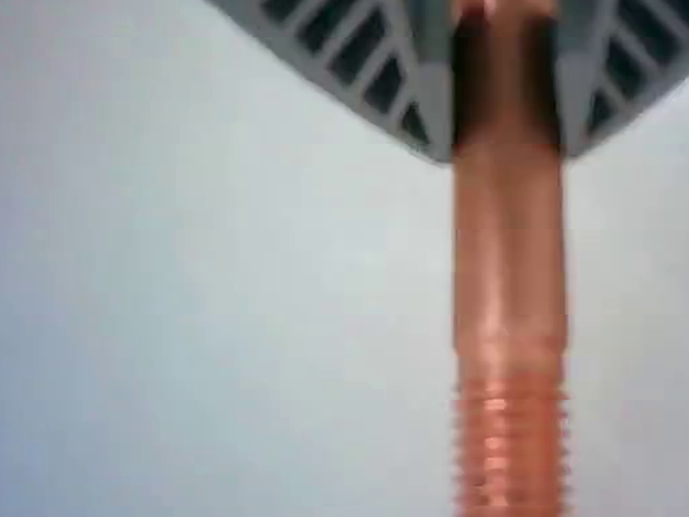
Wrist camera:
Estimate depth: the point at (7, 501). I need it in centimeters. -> About 19.7 cm from the camera.
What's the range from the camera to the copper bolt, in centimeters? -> It's 7.6 cm away.
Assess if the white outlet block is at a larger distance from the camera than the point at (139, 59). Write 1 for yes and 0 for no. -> I can't tell, because I don't see any white outlet block.
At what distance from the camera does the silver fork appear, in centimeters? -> No silver fork in view, so I can't say.
